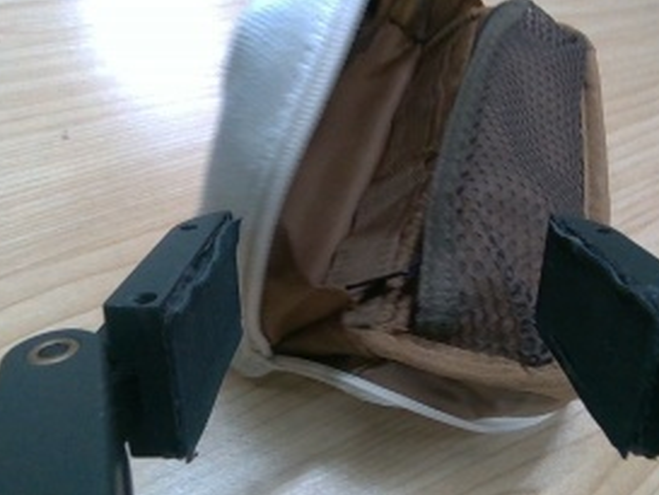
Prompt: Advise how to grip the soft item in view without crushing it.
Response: Close the jaws gently on its outer sides, since its soft walls can fold inward under pressure.

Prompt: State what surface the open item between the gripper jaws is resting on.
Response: The open pouch is resting on a light wood-grain surface.

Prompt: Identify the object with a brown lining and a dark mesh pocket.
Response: It is an open zippered pouch or small case.

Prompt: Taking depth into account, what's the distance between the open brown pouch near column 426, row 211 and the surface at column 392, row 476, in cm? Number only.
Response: 7.6

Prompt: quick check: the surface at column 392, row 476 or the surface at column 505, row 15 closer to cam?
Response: surface at column 392, row 476

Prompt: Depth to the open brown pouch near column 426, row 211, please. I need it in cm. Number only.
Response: 14.8

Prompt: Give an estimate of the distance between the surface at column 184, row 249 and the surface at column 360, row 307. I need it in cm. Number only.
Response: 6.3

